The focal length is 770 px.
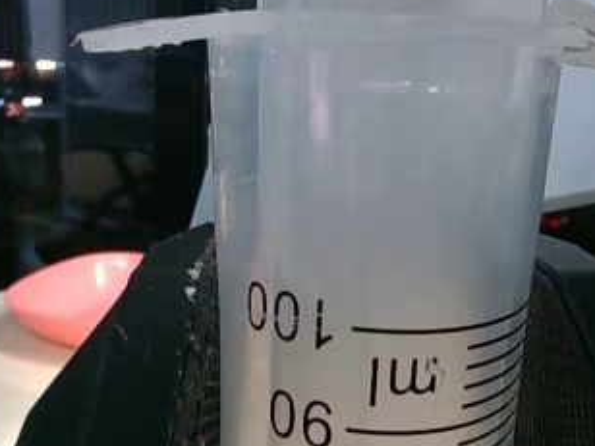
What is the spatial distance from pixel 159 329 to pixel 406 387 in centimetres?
2.4

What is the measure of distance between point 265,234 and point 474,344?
23 mm

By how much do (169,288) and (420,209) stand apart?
0.090 feet

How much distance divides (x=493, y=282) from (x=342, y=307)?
15 mm

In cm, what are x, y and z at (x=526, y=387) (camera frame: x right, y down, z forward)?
(2.5, 1.8, 8.4)

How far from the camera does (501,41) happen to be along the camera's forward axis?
0.071 metres

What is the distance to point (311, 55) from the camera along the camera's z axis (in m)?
0.070

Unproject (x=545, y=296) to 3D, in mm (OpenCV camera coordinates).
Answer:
(26, 8, 80)

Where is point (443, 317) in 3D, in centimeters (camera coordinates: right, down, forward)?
(1.4, 0.9, 7.3)

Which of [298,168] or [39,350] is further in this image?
[39,350]

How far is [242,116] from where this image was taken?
7.7cm

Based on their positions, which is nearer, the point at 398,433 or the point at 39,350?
the point at 398,433

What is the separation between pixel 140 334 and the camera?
2.88 inches

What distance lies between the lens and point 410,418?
0.075 meters

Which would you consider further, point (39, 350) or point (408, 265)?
point (39, 350)

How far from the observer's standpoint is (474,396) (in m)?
0.077

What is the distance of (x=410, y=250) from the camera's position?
0.072 meters

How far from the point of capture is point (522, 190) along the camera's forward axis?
0.252 feet

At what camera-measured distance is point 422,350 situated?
2.89 inches
